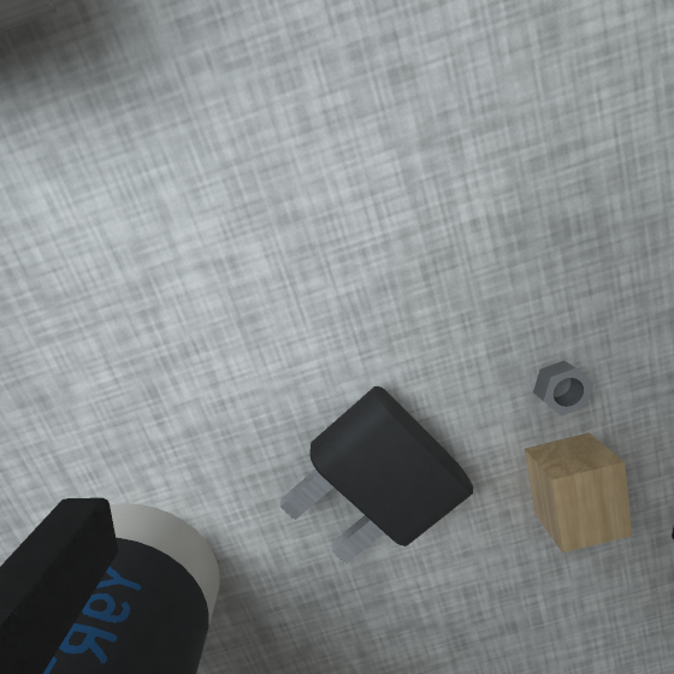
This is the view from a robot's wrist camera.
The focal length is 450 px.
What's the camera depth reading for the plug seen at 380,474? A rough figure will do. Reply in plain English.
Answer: Measured from the camera, the plug seen at 380,474 is 0.12 m away.
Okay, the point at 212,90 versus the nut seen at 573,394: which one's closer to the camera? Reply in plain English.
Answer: Of the point at 212,90 and the nut seen at 573,394, the camera is closer to the point at 212,90.
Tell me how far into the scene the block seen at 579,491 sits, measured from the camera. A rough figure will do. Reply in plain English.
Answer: Relative to the camera, the block seen at 579,491 sits at a depth of 0.12 m.
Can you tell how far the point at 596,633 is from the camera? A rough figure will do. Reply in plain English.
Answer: The estimated depth of the point at 596,633 from the camera is 0.16 m.
